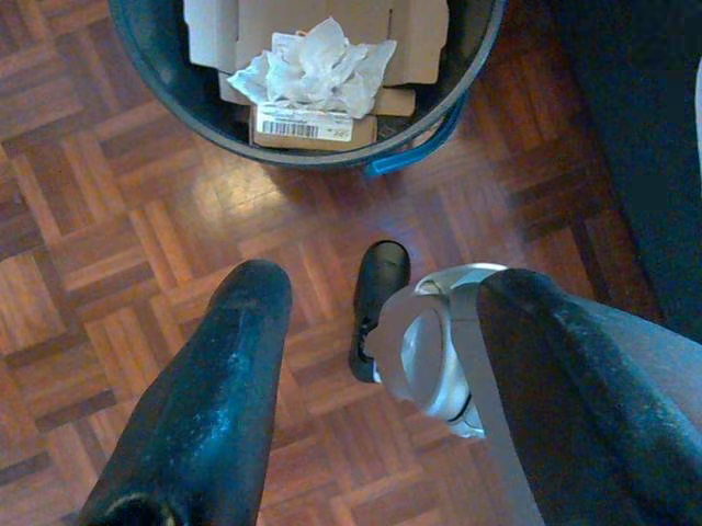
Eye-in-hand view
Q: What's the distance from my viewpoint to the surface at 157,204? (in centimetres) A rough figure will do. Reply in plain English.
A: The camera sees the surface at 157,204 at a depth of 63 centimetres.
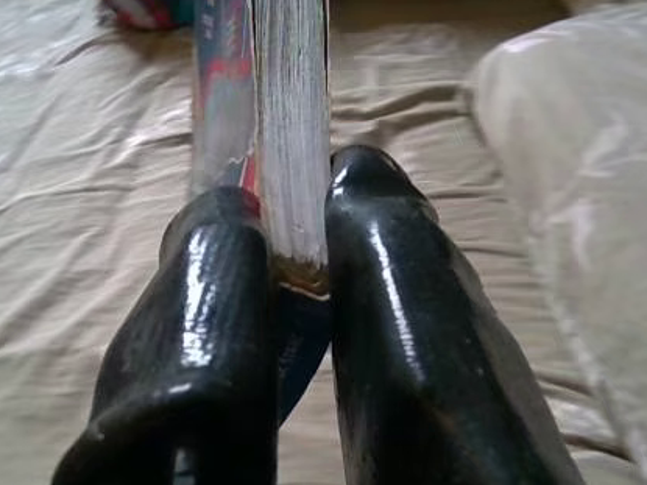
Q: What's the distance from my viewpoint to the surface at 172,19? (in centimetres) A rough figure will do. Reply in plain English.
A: The camera sees the surface at 172,19 at a depth of 91 centimetres.
